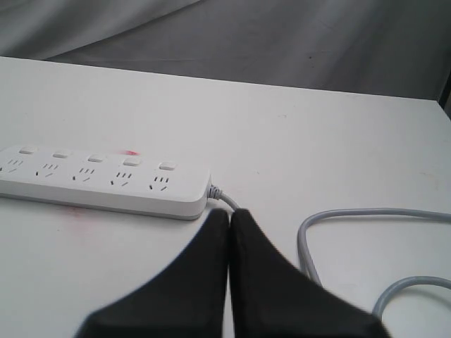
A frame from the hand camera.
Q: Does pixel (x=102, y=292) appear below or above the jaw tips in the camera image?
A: below
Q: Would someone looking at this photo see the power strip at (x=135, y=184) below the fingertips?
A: no
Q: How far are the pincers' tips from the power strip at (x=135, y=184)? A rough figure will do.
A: 11in
